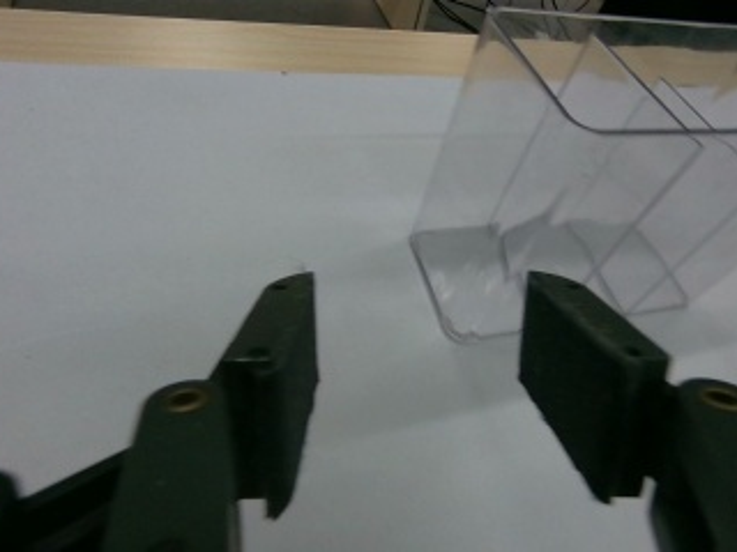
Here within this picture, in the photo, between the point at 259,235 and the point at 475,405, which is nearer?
the point at 475,405

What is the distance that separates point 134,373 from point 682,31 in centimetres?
23.4

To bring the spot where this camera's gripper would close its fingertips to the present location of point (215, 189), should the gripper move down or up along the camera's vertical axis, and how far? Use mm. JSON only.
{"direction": "up", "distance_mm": 46}

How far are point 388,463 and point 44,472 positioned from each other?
10.0 centimetres

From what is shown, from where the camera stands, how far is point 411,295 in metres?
0.21

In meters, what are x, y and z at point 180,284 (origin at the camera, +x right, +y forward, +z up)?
(-0.070, 0.188, -0.003)

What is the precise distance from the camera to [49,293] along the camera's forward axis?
17.6cm

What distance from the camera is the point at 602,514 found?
0.16 meters

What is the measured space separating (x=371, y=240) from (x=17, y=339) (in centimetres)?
13.4

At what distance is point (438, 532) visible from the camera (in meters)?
0.15

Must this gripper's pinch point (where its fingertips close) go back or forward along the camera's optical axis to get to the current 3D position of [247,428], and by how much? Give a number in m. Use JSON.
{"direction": "back", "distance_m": 0.042}

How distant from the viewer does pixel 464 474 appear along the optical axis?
164 millimetres

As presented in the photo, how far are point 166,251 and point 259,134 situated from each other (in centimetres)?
8.5

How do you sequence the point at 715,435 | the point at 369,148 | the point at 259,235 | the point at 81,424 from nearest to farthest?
the point at 715,435, the point at 81,424, the point at 259,235, the point at 369,148

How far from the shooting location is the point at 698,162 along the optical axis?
0.16 meters

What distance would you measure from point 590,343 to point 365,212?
0.16 m

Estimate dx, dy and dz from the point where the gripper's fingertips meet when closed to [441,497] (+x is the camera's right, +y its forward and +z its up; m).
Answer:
(0.011, 0.045, -0.063)

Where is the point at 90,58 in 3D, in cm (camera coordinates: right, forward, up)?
(-16.1, 29.2, 12.6)

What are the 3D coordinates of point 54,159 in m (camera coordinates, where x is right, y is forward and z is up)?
(-0.134, 0.214, 0.049)

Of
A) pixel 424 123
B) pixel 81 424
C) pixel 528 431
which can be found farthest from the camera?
pixel 424 123

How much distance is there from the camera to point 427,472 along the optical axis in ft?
0.53

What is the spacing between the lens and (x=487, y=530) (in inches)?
6.08

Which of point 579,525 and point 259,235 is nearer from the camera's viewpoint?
point 579,525

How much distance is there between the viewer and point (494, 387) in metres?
0.19

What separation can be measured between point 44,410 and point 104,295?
0.04 m

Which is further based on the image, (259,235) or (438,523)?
(259,235)

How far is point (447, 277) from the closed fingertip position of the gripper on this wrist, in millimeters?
105
